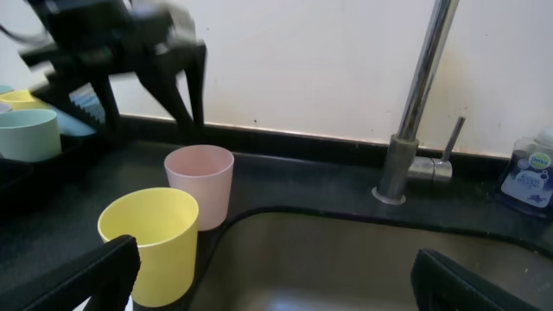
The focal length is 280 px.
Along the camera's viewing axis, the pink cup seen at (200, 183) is 296mm out.
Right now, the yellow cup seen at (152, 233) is 220mm from the gripper tips.
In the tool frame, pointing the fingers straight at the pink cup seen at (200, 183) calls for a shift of 82mm to the left and 87mm down.
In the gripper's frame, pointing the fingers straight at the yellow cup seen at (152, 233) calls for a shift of 124mm to the left and 120mm down.
